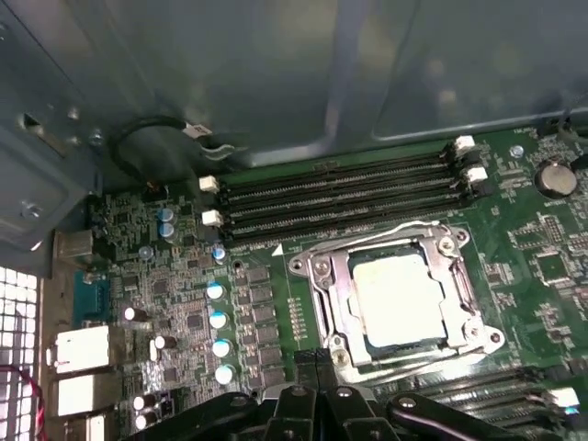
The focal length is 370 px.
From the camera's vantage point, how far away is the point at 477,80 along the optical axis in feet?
0.590

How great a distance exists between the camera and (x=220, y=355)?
0.177 meters

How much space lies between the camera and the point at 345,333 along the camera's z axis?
18.3cm

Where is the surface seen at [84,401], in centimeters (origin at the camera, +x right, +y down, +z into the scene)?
(-8.8, 7.5, 15.3)

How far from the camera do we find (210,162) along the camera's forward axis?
20.6cm

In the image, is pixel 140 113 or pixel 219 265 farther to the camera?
pixel 219 265

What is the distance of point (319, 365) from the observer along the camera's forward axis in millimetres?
137

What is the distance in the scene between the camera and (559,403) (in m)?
0.162

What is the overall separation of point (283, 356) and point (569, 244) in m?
0.172

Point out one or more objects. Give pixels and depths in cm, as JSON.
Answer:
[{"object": "metal-framed square socket", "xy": [398, 298], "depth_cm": 18.6}, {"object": "grey case wall", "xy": [276, 73], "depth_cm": 15.4}]

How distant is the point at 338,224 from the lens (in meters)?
0.207

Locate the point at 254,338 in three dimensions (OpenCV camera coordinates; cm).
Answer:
(-1.9, 5.8, 18.6)

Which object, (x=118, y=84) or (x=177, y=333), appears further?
(x=177, y=333)

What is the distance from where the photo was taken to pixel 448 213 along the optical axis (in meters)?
0.210

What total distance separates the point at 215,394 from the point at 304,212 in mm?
105

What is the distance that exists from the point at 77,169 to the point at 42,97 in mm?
32

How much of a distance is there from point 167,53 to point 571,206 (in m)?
0.231

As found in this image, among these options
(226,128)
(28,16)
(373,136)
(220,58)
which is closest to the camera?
(28,16)
